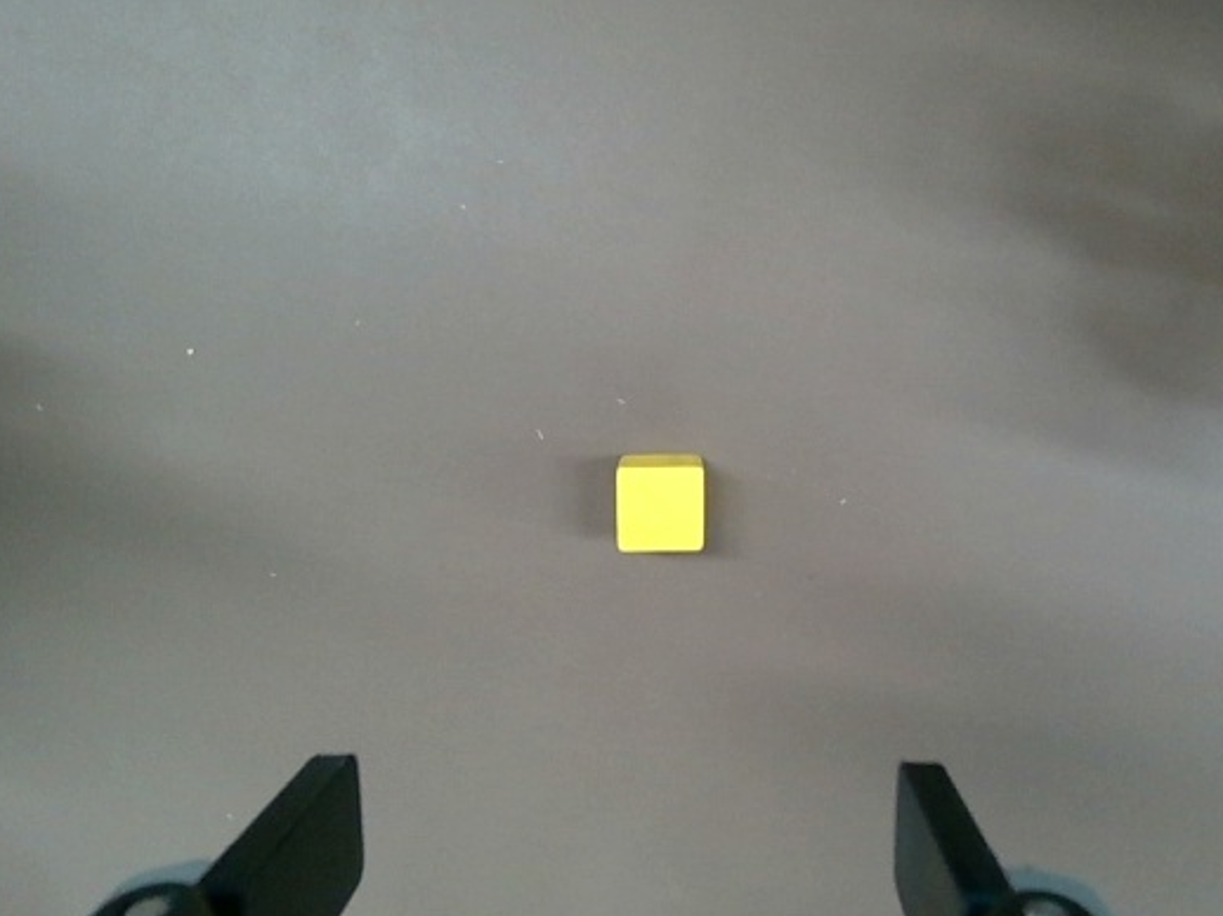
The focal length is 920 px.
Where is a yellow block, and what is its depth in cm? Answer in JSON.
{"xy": [662, 501], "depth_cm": 52.0}
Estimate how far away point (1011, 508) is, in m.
0.572
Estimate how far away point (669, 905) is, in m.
0.613
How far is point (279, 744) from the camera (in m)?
0.595
